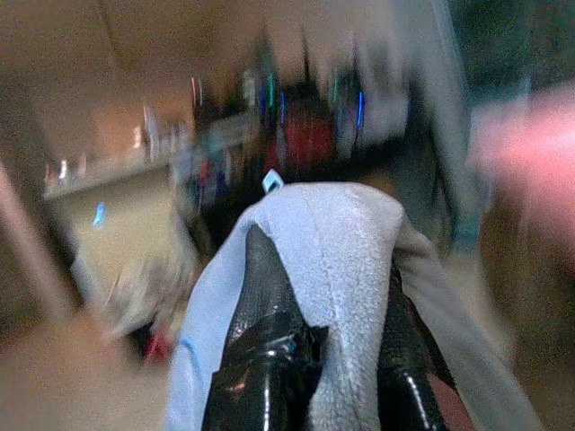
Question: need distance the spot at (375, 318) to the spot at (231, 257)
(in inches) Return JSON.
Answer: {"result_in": 2.1}

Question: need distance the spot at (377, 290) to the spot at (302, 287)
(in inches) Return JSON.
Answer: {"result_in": 0.5}

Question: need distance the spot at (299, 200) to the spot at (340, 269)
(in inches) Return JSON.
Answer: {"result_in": 0.8}

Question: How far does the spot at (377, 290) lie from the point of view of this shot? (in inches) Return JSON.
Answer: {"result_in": 2.4}

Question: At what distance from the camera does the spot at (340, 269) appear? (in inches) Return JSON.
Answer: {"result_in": 2.4}

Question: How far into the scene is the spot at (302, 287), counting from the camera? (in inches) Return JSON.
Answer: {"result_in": 2.4}

